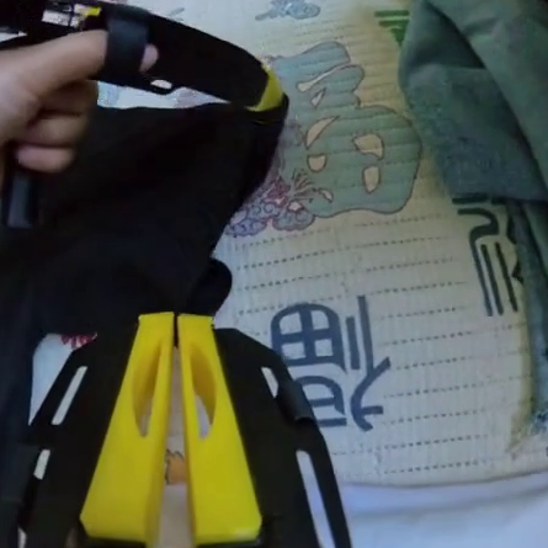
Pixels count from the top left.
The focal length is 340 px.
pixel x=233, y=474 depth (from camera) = 6.3 cm
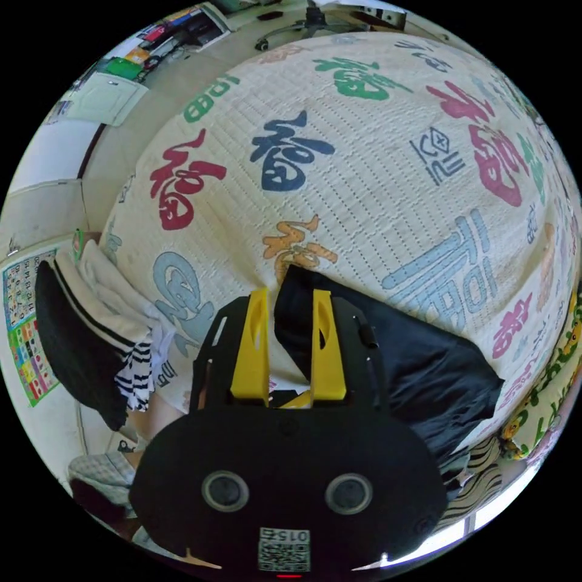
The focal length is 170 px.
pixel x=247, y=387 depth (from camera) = 6.0 cm
